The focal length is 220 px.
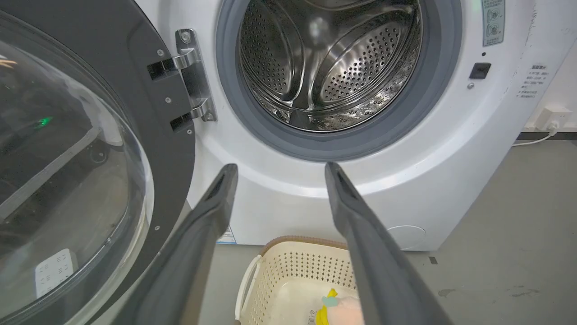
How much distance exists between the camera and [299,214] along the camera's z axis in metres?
0.50

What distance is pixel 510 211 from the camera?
2.169 feet

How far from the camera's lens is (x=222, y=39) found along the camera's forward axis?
304mm

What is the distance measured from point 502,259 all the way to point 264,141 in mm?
703

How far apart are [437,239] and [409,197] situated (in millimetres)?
190

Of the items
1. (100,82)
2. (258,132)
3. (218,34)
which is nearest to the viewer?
(100,82)

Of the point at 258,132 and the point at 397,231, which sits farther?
the point at 397,231

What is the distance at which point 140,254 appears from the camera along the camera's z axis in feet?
1.04

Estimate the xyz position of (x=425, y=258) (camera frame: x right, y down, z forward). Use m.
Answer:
(0.376, 0.271, 0.575)

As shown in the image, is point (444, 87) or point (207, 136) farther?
point (207, 136)

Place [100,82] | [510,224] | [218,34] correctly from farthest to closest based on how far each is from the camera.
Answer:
[510,224]
[218,34]
[100,82]

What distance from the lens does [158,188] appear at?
1.034ft

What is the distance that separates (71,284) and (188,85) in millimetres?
302

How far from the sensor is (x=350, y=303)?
36.8 centimetres

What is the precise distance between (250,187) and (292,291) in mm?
289

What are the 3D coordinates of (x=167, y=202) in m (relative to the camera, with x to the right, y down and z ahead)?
(-0.181, 0.070, 0.338)

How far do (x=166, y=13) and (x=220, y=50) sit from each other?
7.9 centimetres

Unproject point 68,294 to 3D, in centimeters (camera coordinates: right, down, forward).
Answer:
(-25.7, 16.3, 24.7)

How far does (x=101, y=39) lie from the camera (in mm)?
212

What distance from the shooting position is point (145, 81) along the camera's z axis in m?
0.26

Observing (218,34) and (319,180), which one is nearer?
(218,34)

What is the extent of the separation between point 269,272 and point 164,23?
1.668 ft

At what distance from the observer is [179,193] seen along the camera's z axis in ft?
1.15
